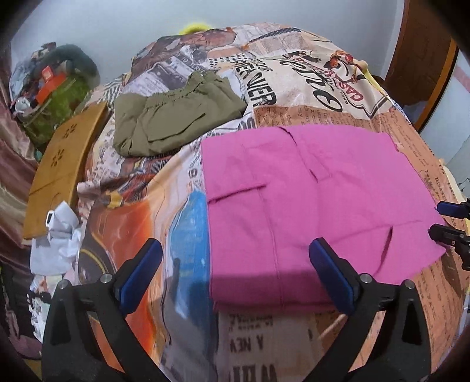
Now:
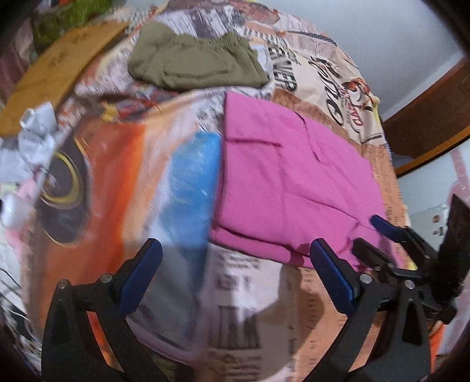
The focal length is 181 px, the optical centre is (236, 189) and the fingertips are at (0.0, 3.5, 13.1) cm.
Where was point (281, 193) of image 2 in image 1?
[272, 251]
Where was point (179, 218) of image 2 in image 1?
[186, 291]
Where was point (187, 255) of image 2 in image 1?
[199, 325]
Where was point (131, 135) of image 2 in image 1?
[138, 215]
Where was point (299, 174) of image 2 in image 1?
[293, 215]
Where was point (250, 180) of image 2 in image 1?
[234, 245]
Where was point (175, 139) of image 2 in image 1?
[173, 208]
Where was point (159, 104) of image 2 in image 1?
[155, 174]
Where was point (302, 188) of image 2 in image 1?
[298, 234]
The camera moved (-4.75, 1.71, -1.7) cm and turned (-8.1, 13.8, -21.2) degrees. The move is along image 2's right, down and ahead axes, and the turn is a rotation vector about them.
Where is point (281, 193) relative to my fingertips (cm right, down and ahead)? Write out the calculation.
Match in image 1: (272, 251)
Lens distortion: small
Without the rotation = (272, 251) rotated by (8.1, -13.8, 21.2) degrees = (209, 224)
Disparity in x = 209 - 281 = -72 px
Pixels from centre = 209 - 236 = -27 px
Depth = (focal length × move right - pixels from centre × move ahead) / disparity = (181 × (-4.75) - (-27) × (-1.7)) / (-72) = (-859.75 - 45.9) / (-72) = -905.65 / (-72) = 12.6 cm
Right of the camera = (x - centre x) × depth / focal length = (281 - 236) × 12.6 / 181 = 3.1 cm
Down from the camera = (y - centre y) × depth / focal length = (193 - 189) × 12.6 / 181 = 0.3 cm
From the fingertips = (right, down, depth) - fingertips = (3.1, 0.3, 12.6) - (0.0, 3.5, 13.1) = (3.1, -3.2, -0.5) cm
Between the fingers? no
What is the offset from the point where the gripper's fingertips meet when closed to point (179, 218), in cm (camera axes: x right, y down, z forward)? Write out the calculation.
Match in image 1: (186, 291)
Lens distortion: too large to triangulate
Depth ≈ 13.3 cm
Right of the camera ≈ -4.4 cm
Down from the camera ≈ 2.2 cm
From the fingertips = (right, down, depth) - fingertips = (-4.4, 2.2, 13.3) - (0.0, 3.5, 13.1) = (-4.4, -1.3, 0.2) cm
Between the fingers? maybe
